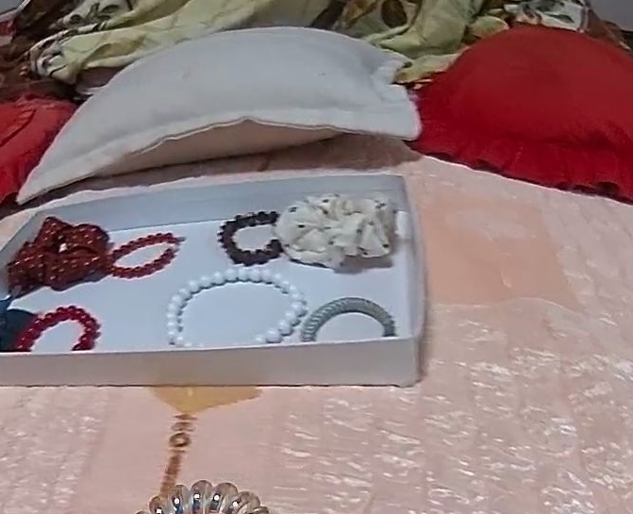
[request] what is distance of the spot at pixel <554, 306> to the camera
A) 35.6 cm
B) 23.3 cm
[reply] A
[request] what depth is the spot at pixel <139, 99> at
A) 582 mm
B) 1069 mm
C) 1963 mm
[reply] A
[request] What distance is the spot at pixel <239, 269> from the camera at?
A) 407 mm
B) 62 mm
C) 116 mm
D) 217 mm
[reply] A
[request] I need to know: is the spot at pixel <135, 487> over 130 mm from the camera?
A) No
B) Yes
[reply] B
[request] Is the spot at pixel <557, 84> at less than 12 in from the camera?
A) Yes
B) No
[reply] B
